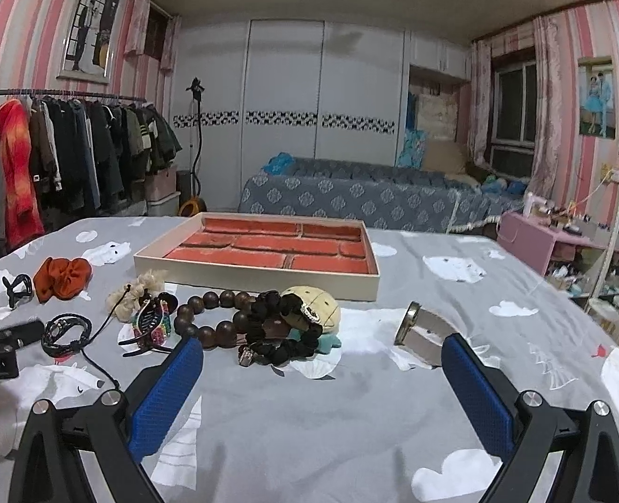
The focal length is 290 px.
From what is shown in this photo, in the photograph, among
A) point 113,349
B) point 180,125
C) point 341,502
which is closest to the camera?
point 341,502

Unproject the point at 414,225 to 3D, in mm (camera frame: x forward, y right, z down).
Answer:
(1673, 635, -160)

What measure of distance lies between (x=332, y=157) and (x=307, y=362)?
137.98 inches

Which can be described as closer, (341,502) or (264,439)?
(341,502)

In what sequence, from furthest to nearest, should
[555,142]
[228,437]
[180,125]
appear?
[180,125] → [555,142] → [228,437]

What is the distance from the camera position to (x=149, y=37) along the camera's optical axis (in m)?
2.30

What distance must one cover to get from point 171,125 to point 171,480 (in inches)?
159.26

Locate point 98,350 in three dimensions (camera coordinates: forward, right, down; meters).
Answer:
(0.219, -0.210, 0.097)

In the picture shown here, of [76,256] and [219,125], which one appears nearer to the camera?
[76,256]

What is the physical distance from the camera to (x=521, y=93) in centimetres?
223.5

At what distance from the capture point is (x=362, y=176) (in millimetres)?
3032

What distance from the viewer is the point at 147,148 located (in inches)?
80.53

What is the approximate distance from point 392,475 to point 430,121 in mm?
4026

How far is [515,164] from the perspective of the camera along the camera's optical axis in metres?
2.54

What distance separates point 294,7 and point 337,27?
609 millimetres

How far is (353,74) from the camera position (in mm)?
3091

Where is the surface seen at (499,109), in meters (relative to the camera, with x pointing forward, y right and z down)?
(2.748, 2.362, -1.800)

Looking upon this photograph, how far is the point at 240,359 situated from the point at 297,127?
353.0cm

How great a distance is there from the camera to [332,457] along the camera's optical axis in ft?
0.50

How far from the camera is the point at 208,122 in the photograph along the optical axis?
3311mm

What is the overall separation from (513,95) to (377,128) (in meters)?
1.82

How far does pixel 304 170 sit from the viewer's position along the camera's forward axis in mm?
3014
